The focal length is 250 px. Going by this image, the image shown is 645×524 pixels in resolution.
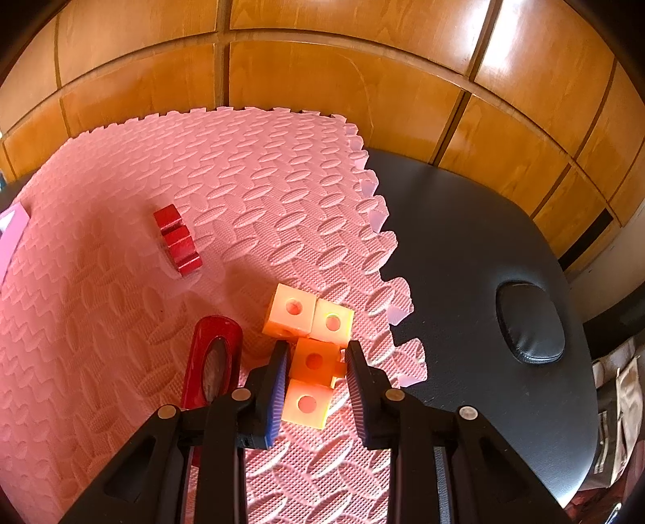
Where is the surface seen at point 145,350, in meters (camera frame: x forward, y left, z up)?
(0.115, 0.100, -0.040)

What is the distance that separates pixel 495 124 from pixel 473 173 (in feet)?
0.41

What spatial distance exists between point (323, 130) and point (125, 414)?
1.183 feet

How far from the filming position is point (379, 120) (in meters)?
0.34

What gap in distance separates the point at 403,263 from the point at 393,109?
295 mm

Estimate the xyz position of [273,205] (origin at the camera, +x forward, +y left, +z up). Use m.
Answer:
(0.193, 0.035, 0.062)

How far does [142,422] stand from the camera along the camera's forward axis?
0.09 metres

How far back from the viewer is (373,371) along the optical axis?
3.81 inches

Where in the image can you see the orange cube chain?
[310, 358]

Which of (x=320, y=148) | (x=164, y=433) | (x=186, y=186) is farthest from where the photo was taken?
(x=320, y=148)

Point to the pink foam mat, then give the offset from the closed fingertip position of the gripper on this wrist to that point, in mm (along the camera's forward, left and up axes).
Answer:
[262,193], offset (70, 48, 111)

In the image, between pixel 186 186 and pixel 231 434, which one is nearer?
pixel 231 434

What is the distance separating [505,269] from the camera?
252 millimetres

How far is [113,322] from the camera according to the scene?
0.12 metres

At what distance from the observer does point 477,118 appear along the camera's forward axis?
0.30m

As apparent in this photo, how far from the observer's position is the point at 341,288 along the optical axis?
161mm

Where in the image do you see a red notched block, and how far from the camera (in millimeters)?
(177, 242), 124 millimeters

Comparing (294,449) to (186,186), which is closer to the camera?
(294,449)

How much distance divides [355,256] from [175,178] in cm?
18.5

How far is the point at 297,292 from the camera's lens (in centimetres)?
11.7
